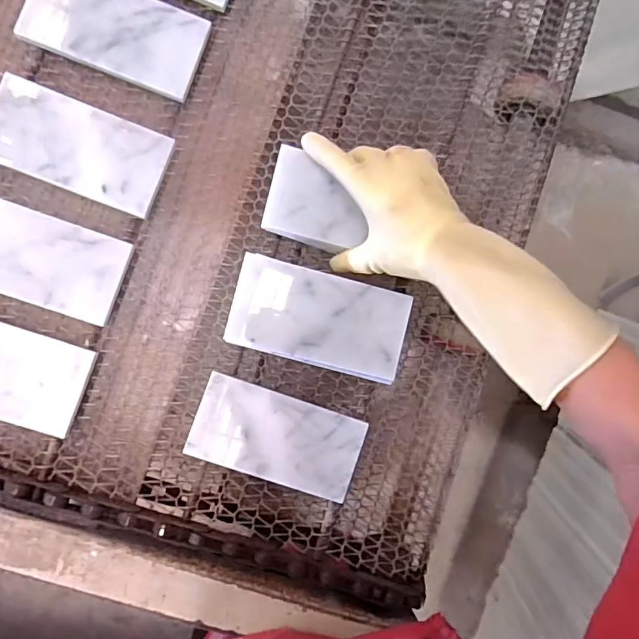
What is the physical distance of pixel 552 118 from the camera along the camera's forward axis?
1.787 ft

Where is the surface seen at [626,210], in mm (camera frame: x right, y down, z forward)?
(986, -351, 1548)

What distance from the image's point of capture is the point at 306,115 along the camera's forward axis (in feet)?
1.584

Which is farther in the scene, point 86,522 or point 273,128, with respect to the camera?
point 273,128

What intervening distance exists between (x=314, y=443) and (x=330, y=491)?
47 mm

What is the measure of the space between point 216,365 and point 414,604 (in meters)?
0.308

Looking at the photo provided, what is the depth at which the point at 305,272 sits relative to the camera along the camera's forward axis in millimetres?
426

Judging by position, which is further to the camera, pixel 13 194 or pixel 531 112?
pixel 531 112

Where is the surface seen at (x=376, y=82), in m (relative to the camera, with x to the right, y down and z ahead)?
(0.058, -0.244, 0.495)

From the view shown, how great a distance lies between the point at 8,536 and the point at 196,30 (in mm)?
487

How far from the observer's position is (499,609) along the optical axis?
3.585 feet

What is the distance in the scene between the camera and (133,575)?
43.0 centimetres

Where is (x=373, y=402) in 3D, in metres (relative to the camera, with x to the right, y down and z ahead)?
(0.054, 0.083, 0.481)

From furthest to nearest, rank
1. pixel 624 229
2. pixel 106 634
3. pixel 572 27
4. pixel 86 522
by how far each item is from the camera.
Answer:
pixel 624 229 → pixel 106 634 → pixel 572 27 → pixel 86 522

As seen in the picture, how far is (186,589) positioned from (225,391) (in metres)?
0.180

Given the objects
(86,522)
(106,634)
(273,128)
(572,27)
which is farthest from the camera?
(106,634)

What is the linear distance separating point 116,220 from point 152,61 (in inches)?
6.01

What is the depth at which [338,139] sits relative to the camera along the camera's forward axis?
48.9 centimetres

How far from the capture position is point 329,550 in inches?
18.38

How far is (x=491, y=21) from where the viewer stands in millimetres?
511

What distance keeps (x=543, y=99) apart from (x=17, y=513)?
0.664 meters

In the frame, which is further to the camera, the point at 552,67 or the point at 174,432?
the point at 552,67

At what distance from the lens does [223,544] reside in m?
0.444
